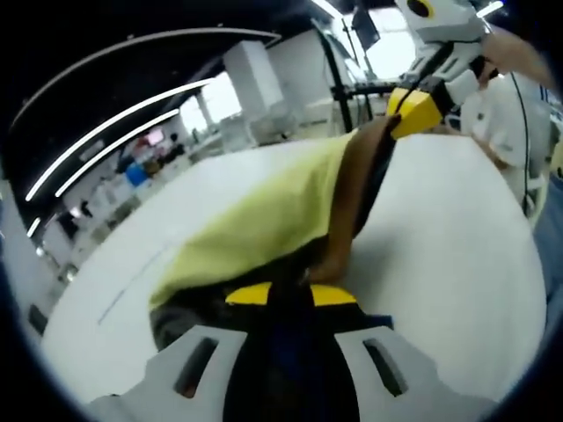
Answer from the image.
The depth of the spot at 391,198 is 8.5 inches.
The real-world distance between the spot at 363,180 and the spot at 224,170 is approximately 21.6 inches.
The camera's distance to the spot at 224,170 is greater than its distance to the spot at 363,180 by 18.6 inches.
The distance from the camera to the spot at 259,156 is 22.3 inches.
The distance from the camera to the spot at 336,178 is 4.6 inches.
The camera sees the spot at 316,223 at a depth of 4.9 inches.
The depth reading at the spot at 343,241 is 4.6 inches.
